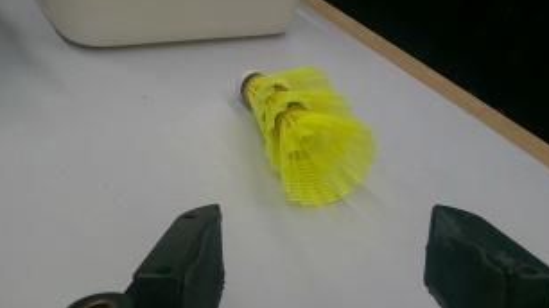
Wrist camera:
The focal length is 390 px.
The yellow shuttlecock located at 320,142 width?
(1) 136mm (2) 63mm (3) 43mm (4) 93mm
2

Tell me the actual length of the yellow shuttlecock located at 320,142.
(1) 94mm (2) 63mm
1

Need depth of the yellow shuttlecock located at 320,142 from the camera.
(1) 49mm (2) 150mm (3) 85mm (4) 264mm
4

